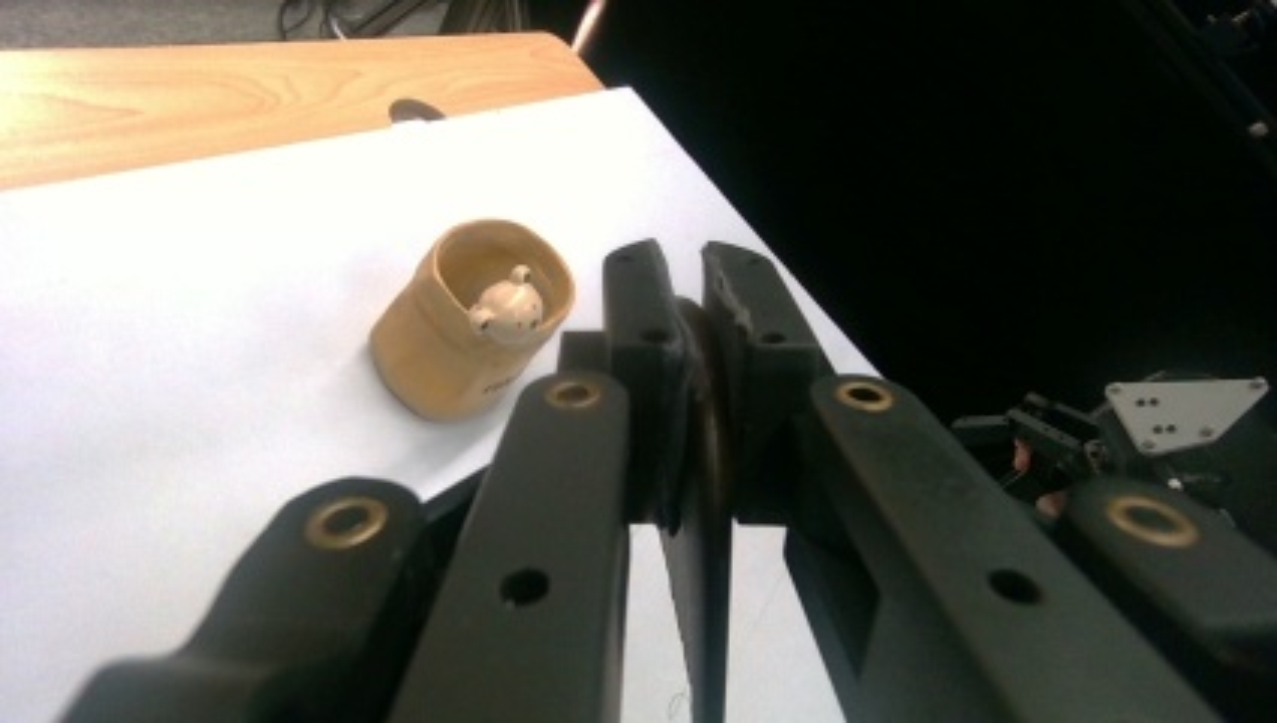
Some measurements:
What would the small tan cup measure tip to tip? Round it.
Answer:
0.11 m
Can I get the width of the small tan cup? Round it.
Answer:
0.06 m
